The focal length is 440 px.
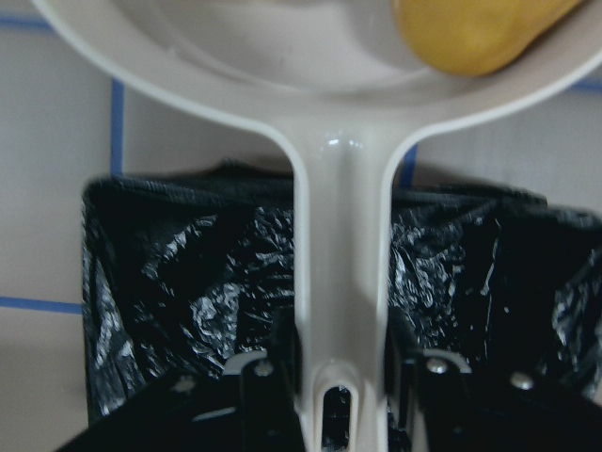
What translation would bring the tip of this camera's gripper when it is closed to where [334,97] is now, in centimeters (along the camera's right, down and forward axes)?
(-0.1, -9.1, 2.2)

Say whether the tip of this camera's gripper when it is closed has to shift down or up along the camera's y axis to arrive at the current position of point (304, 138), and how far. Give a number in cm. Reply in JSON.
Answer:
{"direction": "up", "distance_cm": 6.9}

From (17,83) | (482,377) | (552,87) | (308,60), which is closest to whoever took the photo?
(482,377)

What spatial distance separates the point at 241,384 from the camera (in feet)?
0.340

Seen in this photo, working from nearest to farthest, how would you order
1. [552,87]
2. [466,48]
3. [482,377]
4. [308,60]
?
[482,377], [552,87], [466,48], [308,60]

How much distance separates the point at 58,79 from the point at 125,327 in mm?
209

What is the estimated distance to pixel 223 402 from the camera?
10.0cm

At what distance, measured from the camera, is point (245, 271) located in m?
0.308

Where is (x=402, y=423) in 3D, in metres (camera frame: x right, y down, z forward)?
(0.027, 0.058, 0.128)

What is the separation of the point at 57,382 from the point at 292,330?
377mm

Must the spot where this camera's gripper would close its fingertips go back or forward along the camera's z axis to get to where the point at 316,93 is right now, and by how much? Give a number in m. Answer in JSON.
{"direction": "forward", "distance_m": 0.026}

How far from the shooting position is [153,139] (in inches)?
14.39

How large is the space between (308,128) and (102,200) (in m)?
0.199

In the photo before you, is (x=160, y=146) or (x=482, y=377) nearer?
(x=482, y=377)

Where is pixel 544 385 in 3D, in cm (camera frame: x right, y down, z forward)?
(5.5, 3.7, 10.2)

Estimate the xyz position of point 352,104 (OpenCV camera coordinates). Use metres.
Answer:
(0.017, -0.047, 0.173)

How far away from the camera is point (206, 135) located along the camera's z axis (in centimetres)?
36.5

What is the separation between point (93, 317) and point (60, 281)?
0.391ft

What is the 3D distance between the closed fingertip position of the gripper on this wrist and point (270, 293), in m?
0.159

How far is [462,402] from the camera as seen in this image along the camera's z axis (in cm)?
8.8

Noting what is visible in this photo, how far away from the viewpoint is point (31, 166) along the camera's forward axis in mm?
369

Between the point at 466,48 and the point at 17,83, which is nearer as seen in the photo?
the point at 466,48

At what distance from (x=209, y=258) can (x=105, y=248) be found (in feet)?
0.229

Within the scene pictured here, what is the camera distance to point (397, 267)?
0.297 m

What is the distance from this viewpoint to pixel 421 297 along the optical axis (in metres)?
0.301

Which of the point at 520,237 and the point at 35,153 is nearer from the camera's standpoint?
the point at 520,237

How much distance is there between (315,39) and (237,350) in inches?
8.90
